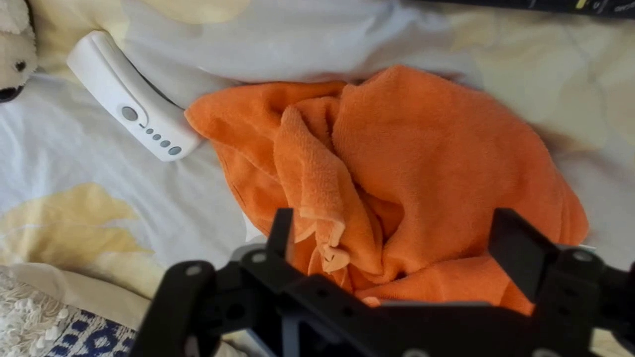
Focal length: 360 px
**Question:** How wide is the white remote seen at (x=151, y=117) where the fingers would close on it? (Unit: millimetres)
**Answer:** Approximately 46 millimetres.

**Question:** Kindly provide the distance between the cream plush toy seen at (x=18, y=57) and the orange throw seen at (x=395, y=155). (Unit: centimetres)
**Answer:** About 31.8 centimetres.

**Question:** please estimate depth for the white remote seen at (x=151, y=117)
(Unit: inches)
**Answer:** Approximately 13.2 inches.

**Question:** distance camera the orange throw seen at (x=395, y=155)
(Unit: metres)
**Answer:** Looks like 0.274 metres.

